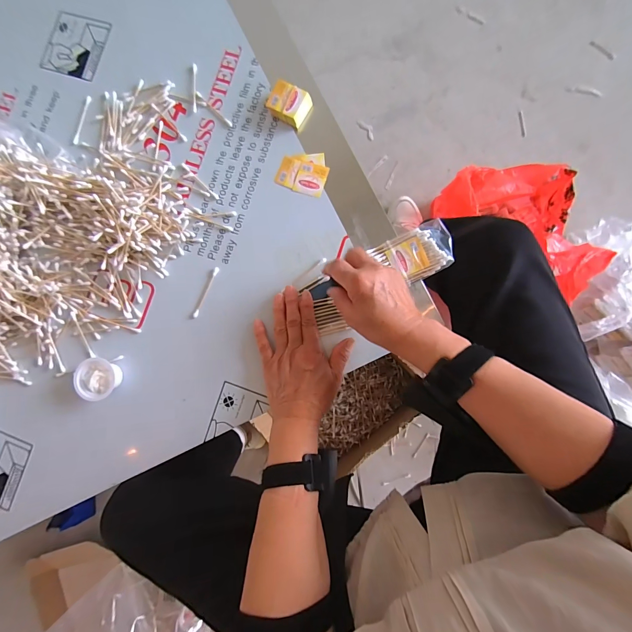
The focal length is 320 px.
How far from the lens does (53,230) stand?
439mm

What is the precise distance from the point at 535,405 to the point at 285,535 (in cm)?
23.9

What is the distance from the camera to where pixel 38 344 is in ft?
1.437

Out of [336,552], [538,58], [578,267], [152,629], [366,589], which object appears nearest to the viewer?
[366,589]

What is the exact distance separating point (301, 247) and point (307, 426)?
0.226 m

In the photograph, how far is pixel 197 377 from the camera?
42.7 cm

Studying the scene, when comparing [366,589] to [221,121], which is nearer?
[366,589]

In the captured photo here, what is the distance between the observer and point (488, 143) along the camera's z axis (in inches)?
34.17

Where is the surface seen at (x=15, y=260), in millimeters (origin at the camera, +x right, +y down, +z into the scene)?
(-399, -74, 427)

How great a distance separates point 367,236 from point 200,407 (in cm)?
31.4

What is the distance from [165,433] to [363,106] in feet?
3.100

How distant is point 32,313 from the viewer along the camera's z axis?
432 millimetres

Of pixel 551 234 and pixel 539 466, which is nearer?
pixel 539 466

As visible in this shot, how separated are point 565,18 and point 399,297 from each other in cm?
112.0

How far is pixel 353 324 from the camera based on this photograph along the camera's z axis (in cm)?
35.1

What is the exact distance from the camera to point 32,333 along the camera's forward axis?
0.436 m

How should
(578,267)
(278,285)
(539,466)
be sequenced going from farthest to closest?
(578,267) > (278,285) > (539,466)

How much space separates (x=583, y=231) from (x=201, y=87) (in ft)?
2.962

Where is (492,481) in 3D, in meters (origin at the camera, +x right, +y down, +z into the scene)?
(0.170, 0.159, 0.309)

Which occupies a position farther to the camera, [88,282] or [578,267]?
[578,267]

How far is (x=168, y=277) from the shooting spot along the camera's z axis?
0.437 metres

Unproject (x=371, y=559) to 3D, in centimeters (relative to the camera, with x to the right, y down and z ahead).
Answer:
(5.0, 22.1, 29.2)

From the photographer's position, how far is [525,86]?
0.869 metres
